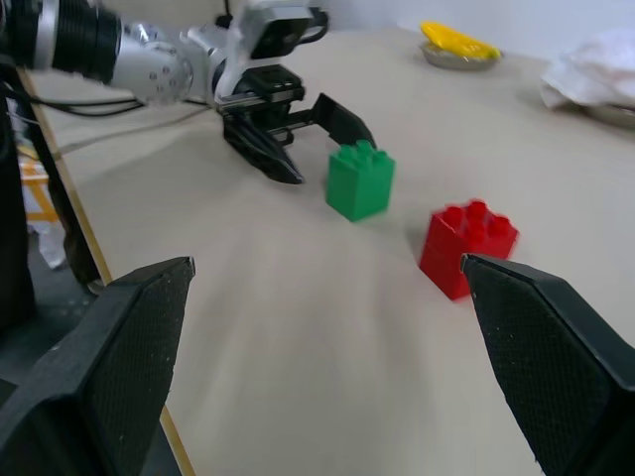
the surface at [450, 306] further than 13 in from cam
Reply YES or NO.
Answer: NO
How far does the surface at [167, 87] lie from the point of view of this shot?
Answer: 12.7 in
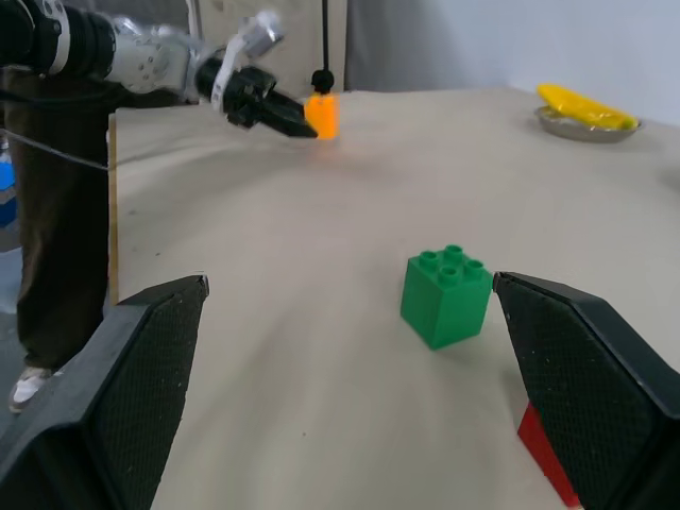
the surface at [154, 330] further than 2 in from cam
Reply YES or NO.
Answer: YES
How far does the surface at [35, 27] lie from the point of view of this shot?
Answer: 13.2 in
